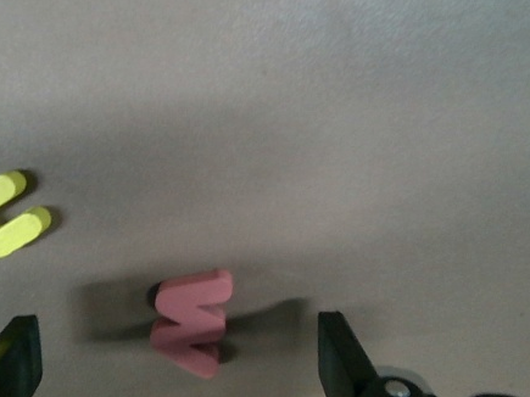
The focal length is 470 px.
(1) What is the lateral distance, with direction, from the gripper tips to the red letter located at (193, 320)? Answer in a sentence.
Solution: The side offset from the fingertips to the red letter located at (193, 320) works out to 0.5 cm right.
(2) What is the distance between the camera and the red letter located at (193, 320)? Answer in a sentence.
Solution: Seen from the camera, the red letter located at (193, 320) lies at a depth of 15.4 cm.
